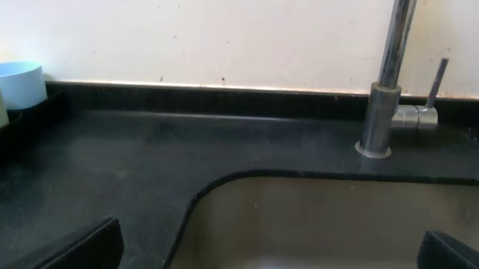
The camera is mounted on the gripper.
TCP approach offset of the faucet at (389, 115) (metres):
0.28
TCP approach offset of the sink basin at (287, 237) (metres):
0.21
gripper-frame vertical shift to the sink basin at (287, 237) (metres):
down 0.23
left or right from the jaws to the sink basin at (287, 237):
right
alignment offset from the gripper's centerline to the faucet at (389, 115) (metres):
right 0.14, then down 0.08
